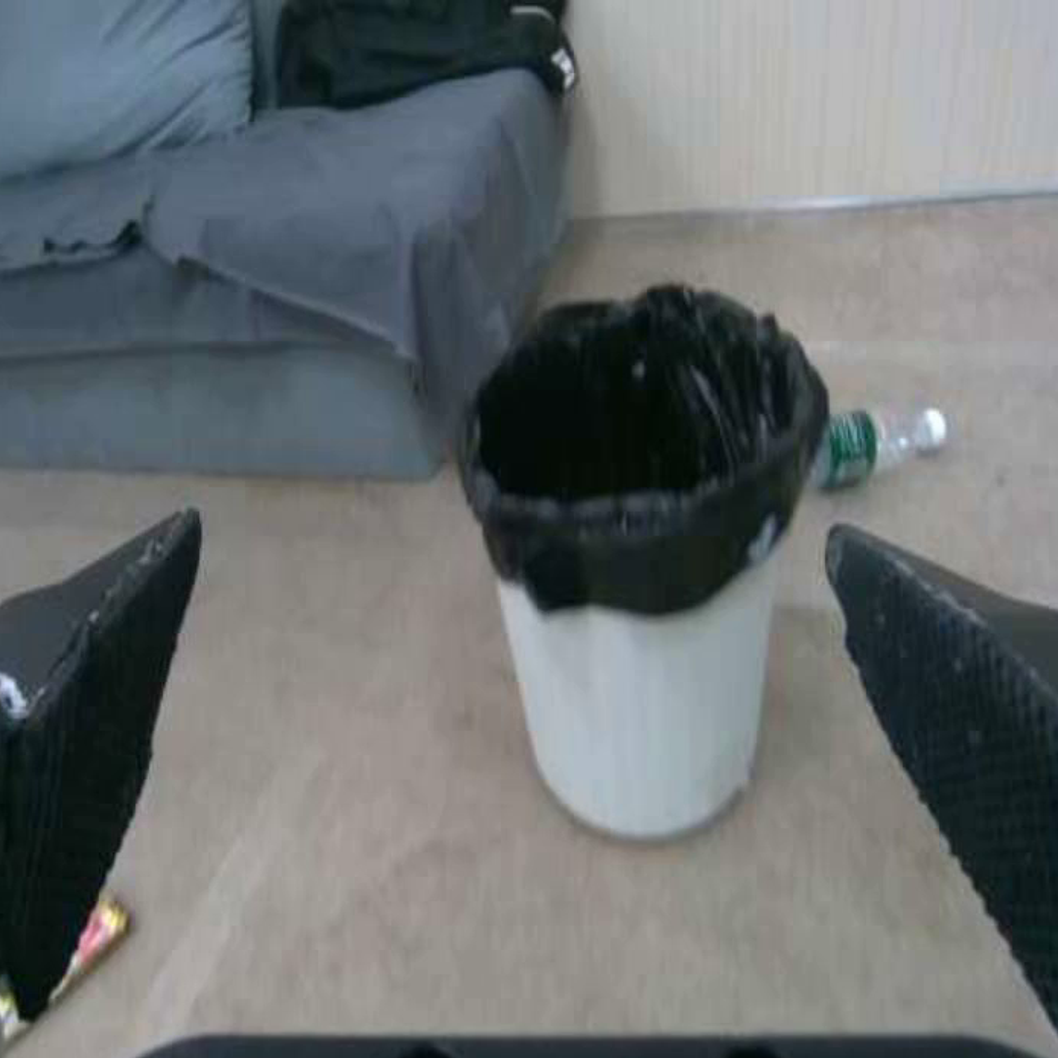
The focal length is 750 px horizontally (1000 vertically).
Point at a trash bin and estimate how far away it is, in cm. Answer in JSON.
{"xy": [638, 446], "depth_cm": 65.8}
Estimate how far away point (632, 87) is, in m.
1.386
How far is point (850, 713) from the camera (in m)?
0.638
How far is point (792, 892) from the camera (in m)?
0.550
